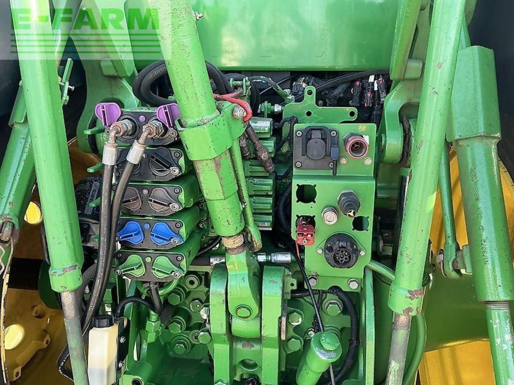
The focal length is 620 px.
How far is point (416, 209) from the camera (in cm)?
112.5
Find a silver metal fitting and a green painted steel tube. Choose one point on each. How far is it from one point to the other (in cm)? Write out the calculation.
Silver metal fitting: pixel (274, 258), depth: about 149.2 cm
Green painted steel tube: pixel (448, 217), depth: about 132.0 cm
Gap in the image plane: about 38.1 cm
Depth gap = 149.2 - 132.0 = 17.2 cm
Straight-line distance = sqrt(gap in the image plane^2 + depth gap^2) = sqrt(38.1^2 + 17.2^2) = 41.8 cm
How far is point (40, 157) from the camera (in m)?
1.187
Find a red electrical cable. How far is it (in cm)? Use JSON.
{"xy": [236, 102], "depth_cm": 126.7}
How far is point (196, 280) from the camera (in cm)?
155.5
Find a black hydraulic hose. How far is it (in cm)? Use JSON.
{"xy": [102, 249], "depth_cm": 124.8}
